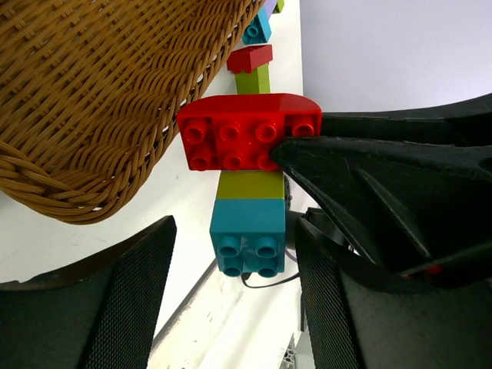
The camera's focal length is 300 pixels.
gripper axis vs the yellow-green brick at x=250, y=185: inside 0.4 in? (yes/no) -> No
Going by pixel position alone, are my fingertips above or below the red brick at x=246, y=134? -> Below
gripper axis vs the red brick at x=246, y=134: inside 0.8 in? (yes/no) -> No
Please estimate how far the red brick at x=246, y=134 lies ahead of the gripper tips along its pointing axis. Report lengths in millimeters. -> About 20 mm
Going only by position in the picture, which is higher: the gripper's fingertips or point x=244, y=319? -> The gripper's fingertips
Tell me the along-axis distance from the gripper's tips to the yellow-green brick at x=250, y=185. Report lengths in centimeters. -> About 0.7 cm
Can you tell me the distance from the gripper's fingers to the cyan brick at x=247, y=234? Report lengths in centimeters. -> About 2.9 cm
